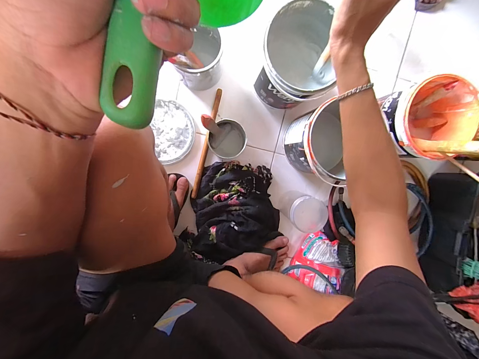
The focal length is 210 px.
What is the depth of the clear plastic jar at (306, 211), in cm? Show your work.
Endpoints: (279, 210), (327, 210)
Actual size ≈ 13.2 cm
Size in pixels = 327 − 279 = 48 px
Depth = focal length × actual size / size in pixels = 210 × 13.2 / 48 = 57.8 cm
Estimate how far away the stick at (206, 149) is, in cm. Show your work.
Endpoints: (220, 88), (193, 198)
Actual size ≈ 31.9 cm
Size in pixels = √((220 − 193)² + (198 − 88)²) = 113 px
Depth = focal length × actual size / size in pixels = 210 × 31.9 / 113 = 59.3 cm
